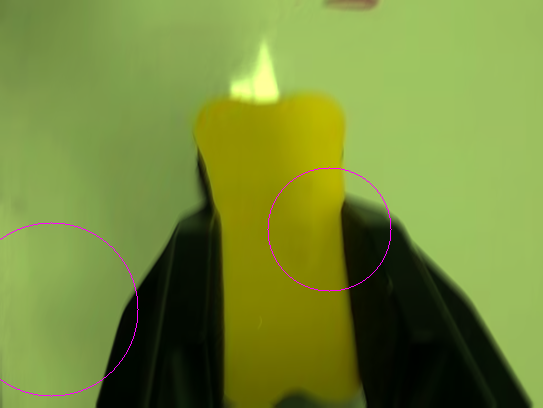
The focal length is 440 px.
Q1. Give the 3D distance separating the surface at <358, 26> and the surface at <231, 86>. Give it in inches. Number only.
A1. 1.9

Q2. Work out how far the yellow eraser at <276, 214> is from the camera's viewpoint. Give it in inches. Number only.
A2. 3.7

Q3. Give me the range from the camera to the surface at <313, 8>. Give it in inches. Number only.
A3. 5.7

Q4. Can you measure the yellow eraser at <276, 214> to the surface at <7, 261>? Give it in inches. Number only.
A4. 3.0

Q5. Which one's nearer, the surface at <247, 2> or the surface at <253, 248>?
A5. surface at <253, 248>

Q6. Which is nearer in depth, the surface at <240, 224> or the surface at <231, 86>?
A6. surface at <240, 224>

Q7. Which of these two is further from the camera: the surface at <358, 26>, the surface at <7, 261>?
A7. surface at <358, 26>

